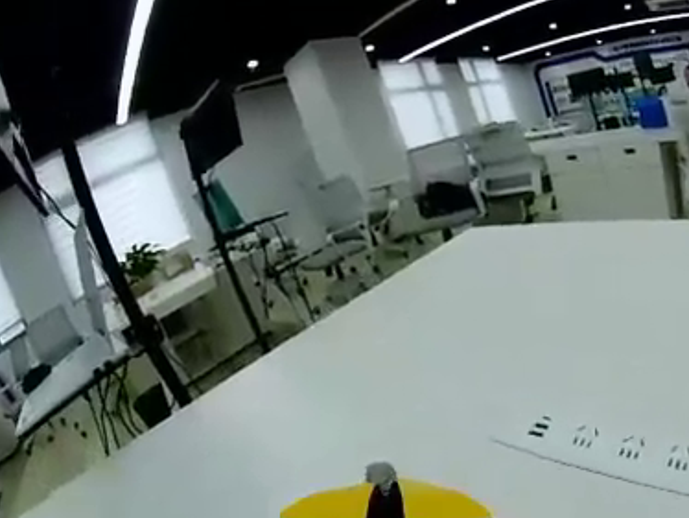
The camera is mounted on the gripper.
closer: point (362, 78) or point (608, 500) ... point (608, 500)
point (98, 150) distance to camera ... 13 ft
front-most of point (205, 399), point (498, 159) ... point (205, 399)
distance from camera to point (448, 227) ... 8 ft
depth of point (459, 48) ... 19 ft
